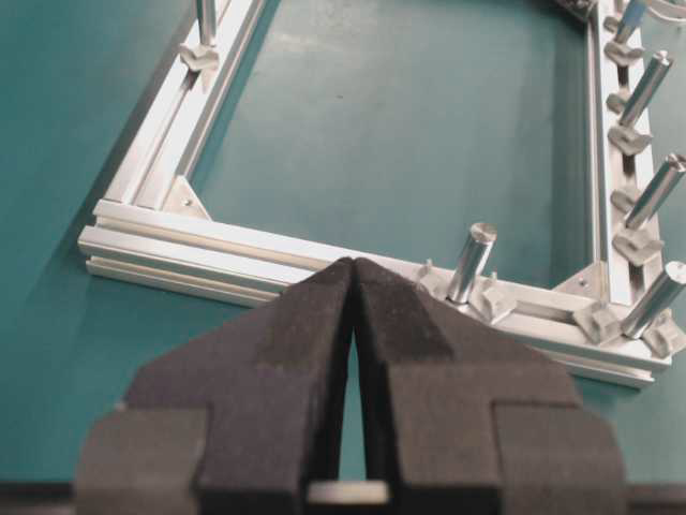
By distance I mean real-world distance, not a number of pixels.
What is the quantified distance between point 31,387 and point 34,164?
14.3 cm

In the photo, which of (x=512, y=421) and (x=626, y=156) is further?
(x=626, y=156)

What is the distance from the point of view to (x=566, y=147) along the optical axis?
444 millimetres

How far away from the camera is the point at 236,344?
9.2 centimetres

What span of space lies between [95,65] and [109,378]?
0.229 meters

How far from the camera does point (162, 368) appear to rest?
84 mm

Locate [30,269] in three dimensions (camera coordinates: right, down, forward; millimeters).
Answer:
(-159, 9, 359)

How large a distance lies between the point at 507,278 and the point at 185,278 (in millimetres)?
176

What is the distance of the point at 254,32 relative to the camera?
0.486 m

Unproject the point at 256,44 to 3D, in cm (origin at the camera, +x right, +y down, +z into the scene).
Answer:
(-5.2, -14.6, 47.9)

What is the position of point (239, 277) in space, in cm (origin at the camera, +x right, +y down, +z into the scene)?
(-4.6, 1.2, 34.1)

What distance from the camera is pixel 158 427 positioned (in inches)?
2.81

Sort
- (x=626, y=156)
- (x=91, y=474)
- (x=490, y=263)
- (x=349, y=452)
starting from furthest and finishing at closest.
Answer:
(x=626, y=156) → (x=490, y=263) → (x=349, y=452) → (x=91, y=474)

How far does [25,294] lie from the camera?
351 millimetres

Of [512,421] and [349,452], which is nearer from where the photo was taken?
[512,421]

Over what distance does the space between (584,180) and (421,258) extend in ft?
0.415

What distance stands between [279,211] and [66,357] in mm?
139

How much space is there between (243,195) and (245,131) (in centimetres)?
5.3

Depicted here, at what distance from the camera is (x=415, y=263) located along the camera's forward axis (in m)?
0.351

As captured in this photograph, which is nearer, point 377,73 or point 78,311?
point 78,311

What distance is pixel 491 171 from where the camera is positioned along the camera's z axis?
1.400ft

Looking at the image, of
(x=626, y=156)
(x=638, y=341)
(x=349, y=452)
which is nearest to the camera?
(x=349, y=452)

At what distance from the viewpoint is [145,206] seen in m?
0.366
